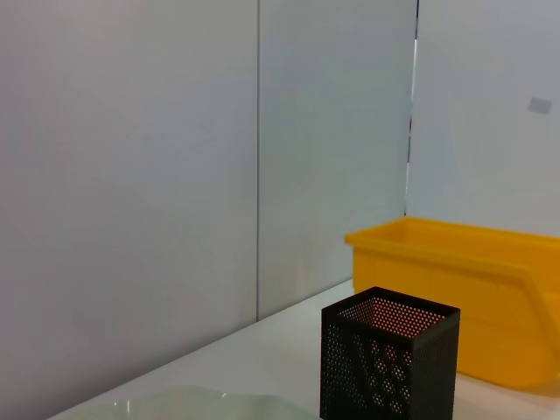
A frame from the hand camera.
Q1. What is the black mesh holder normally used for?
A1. Holding pens and pencils.

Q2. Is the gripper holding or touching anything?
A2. Nothing that can be seen.

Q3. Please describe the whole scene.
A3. A black mesh holder stands on a white surface in front of a yellow plastic bin. Part of a pale greenish item shows at the bottom edge. Plain pale panels rise behind and to the left of the surface.

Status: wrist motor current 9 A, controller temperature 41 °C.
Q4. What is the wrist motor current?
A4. The wrist motor current is 9 A.

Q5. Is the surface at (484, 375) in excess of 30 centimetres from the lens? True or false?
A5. True.

